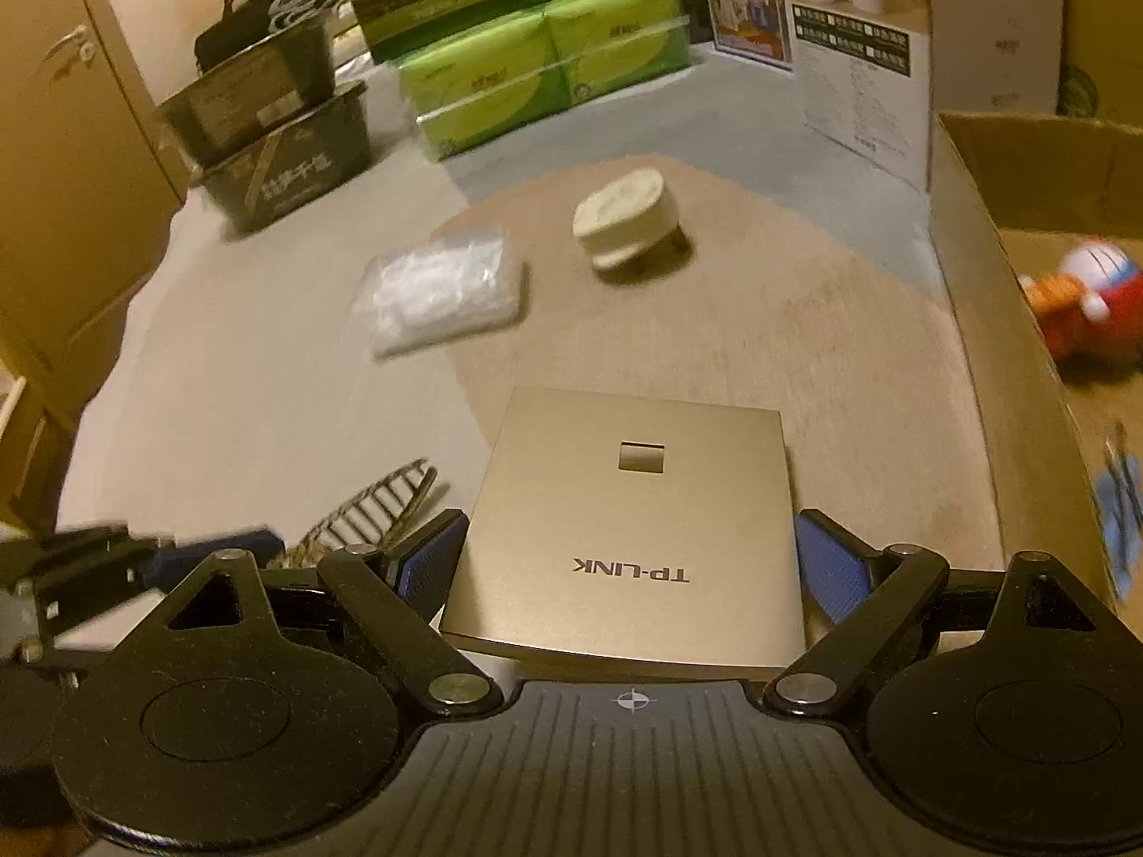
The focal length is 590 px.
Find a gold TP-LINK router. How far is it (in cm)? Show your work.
Location: (633, 509)
Edges: (471, 523), (796, 556)
Size in pixels = √((796 − 471)² + (556 − 523)²) = 327 px
Physical size ≈ 7.4 cm
Distance = focal length × physical size / size in pixels = 590 × 7.4 / 327 = 13.4 cm
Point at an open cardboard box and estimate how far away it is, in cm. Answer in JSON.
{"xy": [974, 303], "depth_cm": 18.7}
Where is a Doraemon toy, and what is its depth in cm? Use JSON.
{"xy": [1095, 294], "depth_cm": 15.7}
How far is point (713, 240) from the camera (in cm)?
29.1
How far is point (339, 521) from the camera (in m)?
0.212
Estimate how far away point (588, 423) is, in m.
0.151
